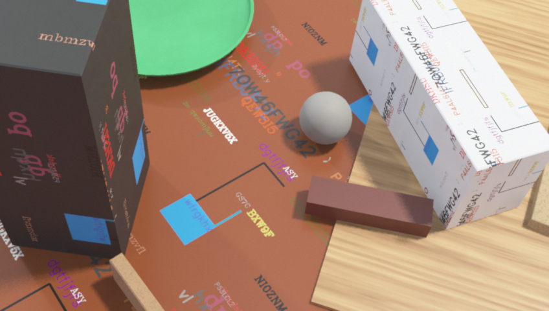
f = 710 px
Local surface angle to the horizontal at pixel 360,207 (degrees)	0 deg
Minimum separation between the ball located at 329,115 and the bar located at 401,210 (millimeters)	33 mm
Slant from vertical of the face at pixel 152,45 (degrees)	90 deg
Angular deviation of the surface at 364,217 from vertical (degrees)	0 deg
